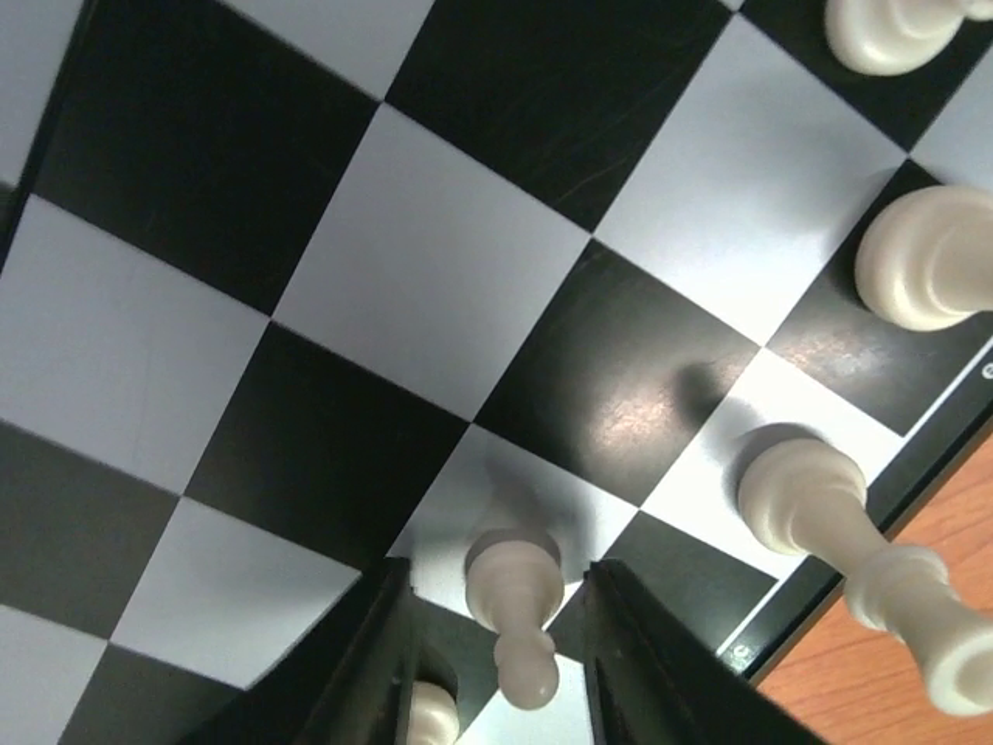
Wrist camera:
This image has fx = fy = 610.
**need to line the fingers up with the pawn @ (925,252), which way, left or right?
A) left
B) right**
B) right

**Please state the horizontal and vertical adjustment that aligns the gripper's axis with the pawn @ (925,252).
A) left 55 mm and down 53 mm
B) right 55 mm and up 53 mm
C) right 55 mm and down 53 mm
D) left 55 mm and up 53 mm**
B) right 55 mm and up 53 mm

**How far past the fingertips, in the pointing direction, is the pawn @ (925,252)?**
6 mm.

